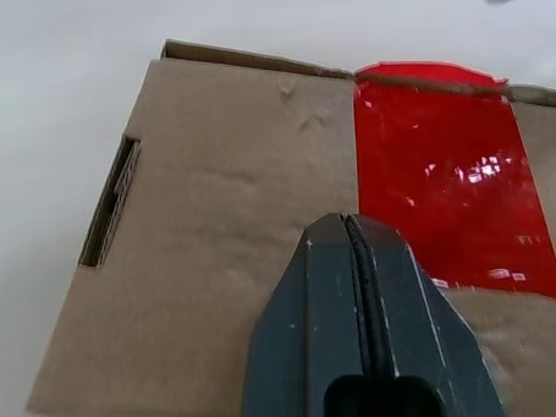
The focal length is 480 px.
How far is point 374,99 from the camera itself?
0.403 feet

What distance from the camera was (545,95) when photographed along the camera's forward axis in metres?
0.128

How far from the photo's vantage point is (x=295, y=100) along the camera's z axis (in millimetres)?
120

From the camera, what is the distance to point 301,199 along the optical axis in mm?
104

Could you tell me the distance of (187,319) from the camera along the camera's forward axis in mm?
90

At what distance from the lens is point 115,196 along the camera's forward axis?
0.104 metres

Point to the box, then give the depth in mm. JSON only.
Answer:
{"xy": [227, 270], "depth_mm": 96}

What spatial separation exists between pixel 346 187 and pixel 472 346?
53mm

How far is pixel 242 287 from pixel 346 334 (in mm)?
39

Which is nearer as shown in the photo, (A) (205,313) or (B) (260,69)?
(A) (205,313)

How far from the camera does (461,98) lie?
4.92 inches

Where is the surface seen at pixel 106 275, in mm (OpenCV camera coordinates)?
(-32, 13, 93)

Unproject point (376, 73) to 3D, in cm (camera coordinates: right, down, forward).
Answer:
(2.8, -3.7, 13.2)

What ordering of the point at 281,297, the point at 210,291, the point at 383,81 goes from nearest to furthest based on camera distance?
the point at 281,297
the point at 210,291
the point at 383,81

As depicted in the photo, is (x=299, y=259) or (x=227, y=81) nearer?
(x=299, y=259)

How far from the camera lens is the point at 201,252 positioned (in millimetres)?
99

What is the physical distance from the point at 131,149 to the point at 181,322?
0.139ft

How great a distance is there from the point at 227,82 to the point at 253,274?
0.172 ft
